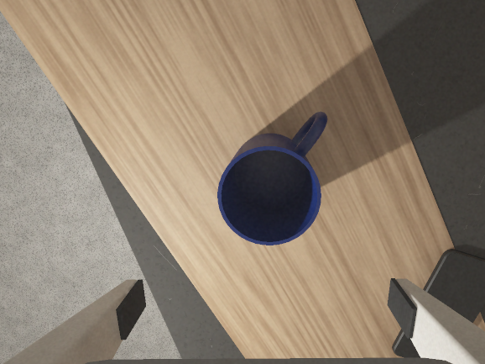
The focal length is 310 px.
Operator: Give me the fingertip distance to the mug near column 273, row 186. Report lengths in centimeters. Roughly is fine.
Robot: Approximately 21 centimeters
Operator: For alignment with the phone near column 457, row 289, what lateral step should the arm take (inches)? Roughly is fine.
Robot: 9 inches to the right
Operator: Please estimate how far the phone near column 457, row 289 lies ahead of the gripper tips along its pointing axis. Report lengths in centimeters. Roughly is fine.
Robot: Approximately 20 centimeters
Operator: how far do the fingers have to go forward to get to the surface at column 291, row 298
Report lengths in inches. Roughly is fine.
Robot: Approximately 8 inches
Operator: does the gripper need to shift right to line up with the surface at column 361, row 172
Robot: Yep
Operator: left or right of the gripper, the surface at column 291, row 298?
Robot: Right
